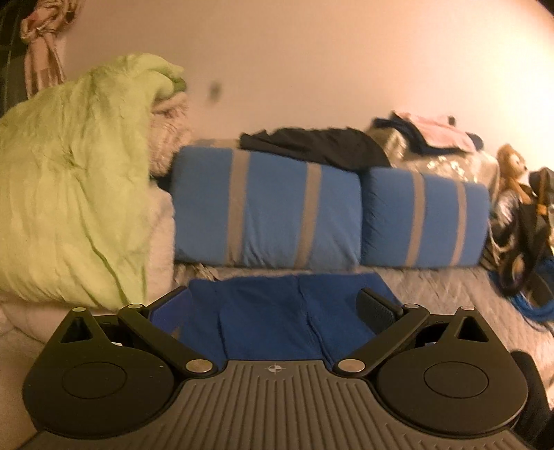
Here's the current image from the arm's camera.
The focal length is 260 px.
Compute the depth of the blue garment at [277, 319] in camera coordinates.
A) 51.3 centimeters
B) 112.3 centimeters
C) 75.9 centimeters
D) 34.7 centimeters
A)
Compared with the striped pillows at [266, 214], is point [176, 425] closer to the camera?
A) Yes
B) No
A)
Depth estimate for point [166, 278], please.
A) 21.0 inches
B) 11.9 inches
A)
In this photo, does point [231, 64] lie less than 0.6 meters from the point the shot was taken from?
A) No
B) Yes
A)
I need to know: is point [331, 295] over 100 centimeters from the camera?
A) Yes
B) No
B)
